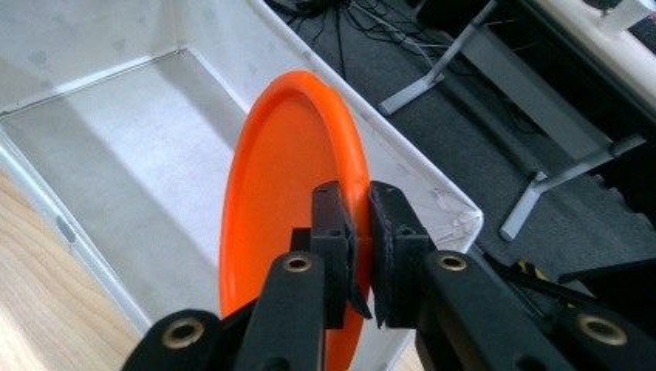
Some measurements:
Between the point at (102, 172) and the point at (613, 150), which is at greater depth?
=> the point at (613, 150)
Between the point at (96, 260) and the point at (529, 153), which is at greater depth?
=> the point at (529, 153)
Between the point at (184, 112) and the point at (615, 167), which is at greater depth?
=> the point at (615, 167)
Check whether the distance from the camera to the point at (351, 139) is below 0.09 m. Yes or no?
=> no
